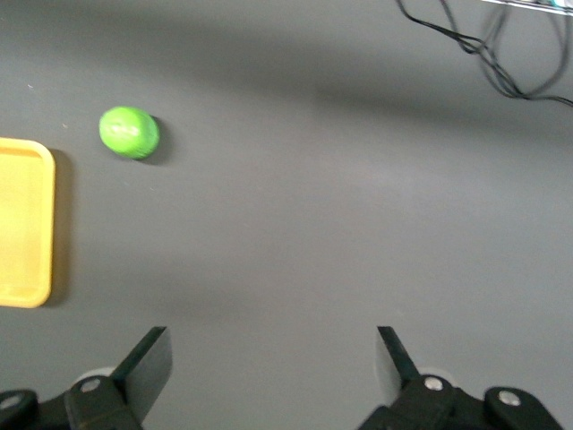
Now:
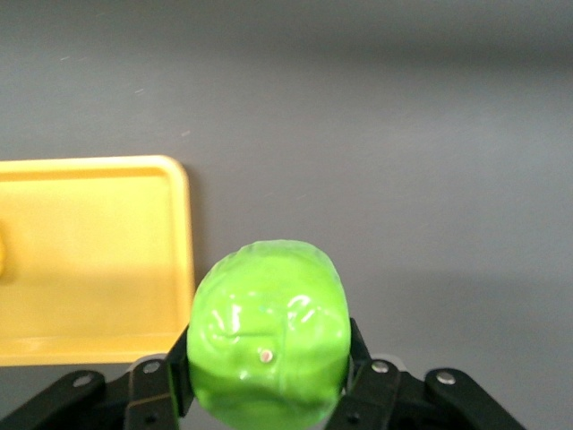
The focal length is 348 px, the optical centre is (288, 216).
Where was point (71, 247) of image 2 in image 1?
out of view
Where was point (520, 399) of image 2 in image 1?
[314, 378]
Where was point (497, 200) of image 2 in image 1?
[310, 213]
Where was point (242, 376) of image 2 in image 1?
out of view
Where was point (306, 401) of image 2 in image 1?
out of view
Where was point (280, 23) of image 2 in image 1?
[148, 47]
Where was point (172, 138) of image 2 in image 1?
[52, 128]
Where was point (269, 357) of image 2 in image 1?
out of view
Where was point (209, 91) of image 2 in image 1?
[85, 94]
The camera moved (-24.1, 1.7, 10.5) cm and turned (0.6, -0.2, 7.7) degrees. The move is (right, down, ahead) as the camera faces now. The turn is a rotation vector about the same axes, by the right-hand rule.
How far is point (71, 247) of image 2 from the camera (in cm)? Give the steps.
In image 1: out of view, so can't triangulate
Depth ≈ 46.0 cm
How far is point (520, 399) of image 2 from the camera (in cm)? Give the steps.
In image 1: (314, 378)
Lens distortion: small
With the camera's turn undone = (314, 378) rotated by (-0.6, 0.2, -7.7) degrees = (337, 377)
Disparity in x = 337 - 520 = -183 px
Pixels from centre = 337 - 288 = 49 px
Depth = (focal length × move right - pixels from centre × move ahead) / disparity = (348 × (-24.1) - 49 × 10.5) / (-183) = (-8386.8 - 514.5) / (-183) = -8901.3 / (-183) = 48.6 cm
